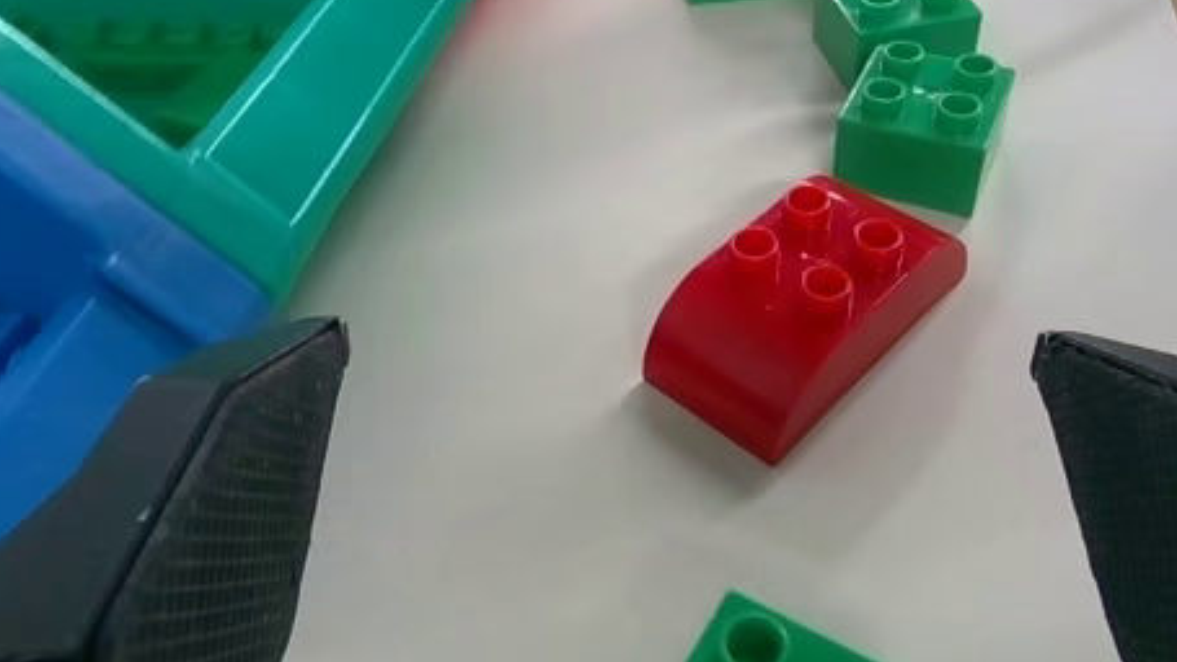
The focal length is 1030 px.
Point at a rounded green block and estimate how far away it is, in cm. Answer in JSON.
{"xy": [226, 21], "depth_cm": 27.7}
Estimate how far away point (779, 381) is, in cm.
17.5
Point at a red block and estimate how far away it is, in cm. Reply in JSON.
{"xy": [772, 329], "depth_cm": 17.9}
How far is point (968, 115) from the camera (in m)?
0.211
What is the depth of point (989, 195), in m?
0.226
